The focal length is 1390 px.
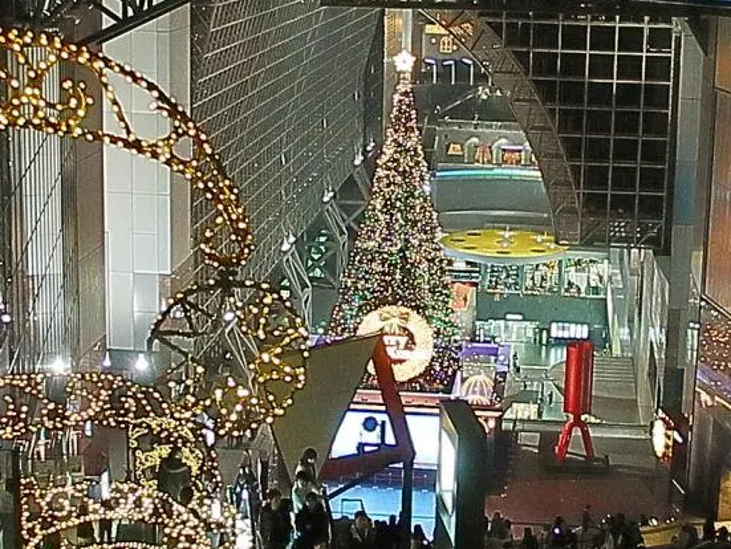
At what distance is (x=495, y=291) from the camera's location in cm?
4292

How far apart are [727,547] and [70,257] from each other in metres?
13.6

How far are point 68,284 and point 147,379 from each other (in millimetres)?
3594

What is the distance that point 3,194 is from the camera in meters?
18.6

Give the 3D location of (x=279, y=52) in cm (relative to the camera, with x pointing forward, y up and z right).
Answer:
(3596, 577, -224)

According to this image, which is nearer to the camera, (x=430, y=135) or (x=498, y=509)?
(x=498, y=509)

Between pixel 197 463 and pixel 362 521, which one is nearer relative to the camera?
pixel 197 463

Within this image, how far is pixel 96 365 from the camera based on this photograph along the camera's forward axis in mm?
25283

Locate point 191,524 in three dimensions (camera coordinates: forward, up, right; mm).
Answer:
(10591, -1912, -1328)

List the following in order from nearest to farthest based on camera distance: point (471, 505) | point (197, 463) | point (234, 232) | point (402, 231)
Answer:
point (234, 232), point (197, 463), point (471, 505), point (402, 231)

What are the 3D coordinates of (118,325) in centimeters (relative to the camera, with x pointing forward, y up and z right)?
(2592, -96, -464)

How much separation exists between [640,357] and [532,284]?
11235 millimetres

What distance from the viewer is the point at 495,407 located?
2440 cm

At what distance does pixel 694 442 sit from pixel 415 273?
676cm

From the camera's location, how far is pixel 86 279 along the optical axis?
24.5m

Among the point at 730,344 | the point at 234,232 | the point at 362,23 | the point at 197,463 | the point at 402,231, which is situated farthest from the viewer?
the point at 362,23

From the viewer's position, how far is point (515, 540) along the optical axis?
1746 centimetres

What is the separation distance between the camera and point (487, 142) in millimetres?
52199

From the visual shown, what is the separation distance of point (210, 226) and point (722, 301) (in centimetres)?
1394

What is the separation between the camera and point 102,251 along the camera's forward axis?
25345 mm

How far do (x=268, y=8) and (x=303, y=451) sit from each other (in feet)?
60.9

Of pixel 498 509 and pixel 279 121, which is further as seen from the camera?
pixel 279 121

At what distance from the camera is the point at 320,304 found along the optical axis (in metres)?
42.6
